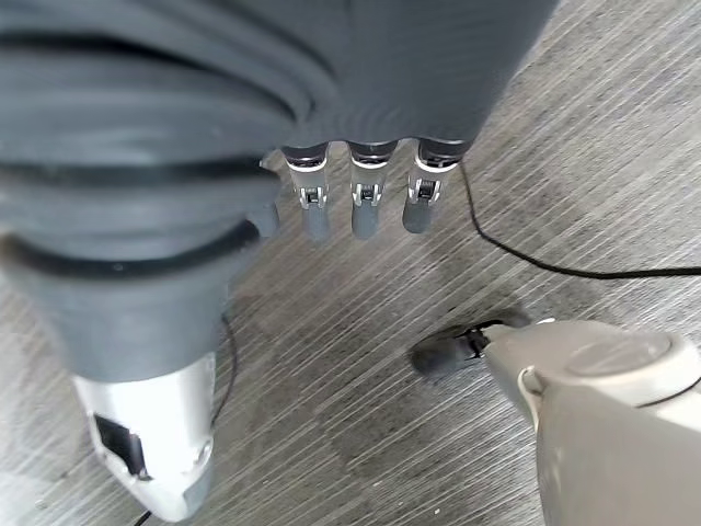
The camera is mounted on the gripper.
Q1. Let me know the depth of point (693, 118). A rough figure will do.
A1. 45 centimetres

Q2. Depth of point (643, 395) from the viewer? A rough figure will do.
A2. 22 centimetres

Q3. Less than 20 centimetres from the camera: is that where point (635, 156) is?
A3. nope

